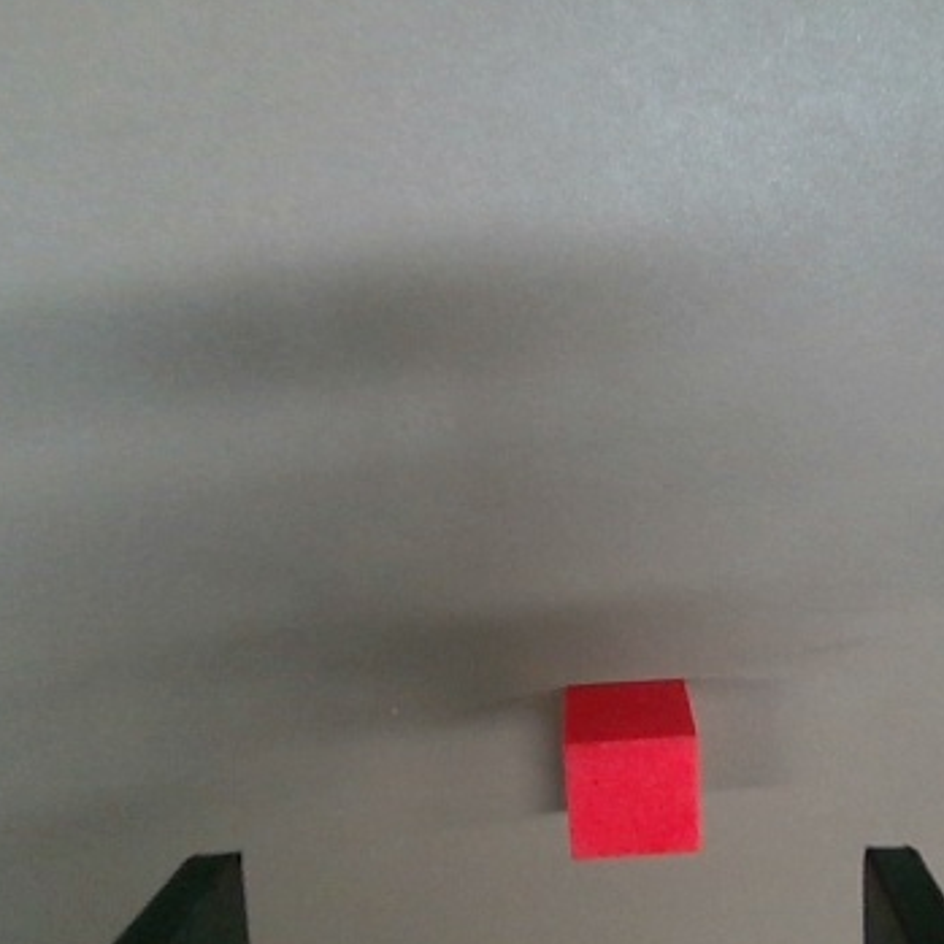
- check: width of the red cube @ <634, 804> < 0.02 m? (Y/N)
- N
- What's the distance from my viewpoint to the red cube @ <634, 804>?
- 27 cm
